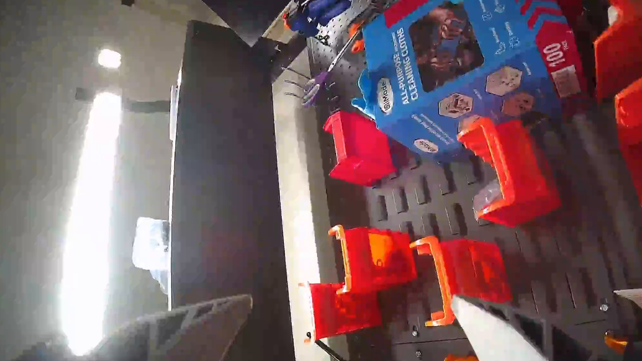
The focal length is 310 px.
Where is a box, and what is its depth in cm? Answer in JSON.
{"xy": [480, 42], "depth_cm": 31.5}
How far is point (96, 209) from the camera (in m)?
0.705
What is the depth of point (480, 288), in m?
0.354
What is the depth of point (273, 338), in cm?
73.8
